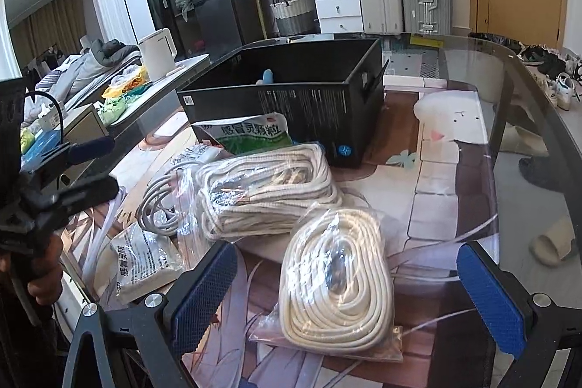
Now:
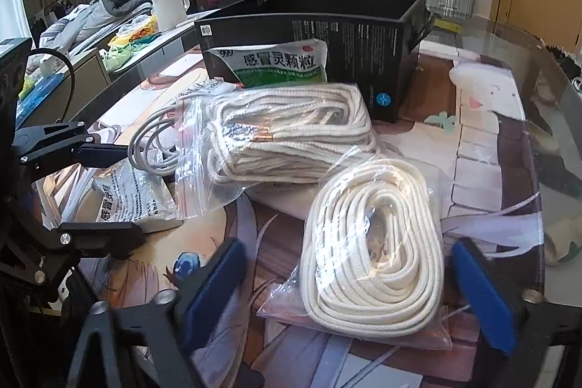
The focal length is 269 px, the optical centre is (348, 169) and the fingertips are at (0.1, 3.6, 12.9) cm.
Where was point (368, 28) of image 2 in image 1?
[319, 93]
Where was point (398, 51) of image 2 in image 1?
[348, 109]
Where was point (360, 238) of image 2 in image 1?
[320, 276]
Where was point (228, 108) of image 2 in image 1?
[213, 176]
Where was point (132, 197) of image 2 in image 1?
[145, 254]
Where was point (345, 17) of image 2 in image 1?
[299, 84]
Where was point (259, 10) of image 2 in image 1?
[231, 80]
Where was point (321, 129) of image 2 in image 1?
[288, 189]
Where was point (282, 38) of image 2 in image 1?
[251, 109]
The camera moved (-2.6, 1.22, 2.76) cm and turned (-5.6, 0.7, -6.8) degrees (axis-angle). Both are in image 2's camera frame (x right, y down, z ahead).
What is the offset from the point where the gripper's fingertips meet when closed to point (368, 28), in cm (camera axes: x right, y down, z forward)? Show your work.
Same point in image 1: (319, 93)
Lens distortion: too large to triangulate
Estimated depth ≈ 14.3 cm
Right of the camera ≈ 1.2 cm
Down from the camera ≈ -8.3 cm
Offset = (right, down, depth) - fingertips = (1.2, -8.3, 14.3) - (0.1, 3.6, 12.9) = (1.1, -11.9, 1.4) cm
Is that point where the fingertips would close? no
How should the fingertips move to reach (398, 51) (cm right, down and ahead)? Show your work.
Same point in image 1: (348, 109)
Lens distortion: too large to triangulate
Estimated depth ≈ 14.7 cm
Right of the camera ≈ 3.0 cm
Down from the camera ≈ -7.0 cm
Offset = (right, down, depth) - fingertips = (3.0, -7.0, 14.7) - (0.1, 3.6, 12.9) = (2.9, -10.6, 1.8) cm
Is that point where the fingertips would close? no
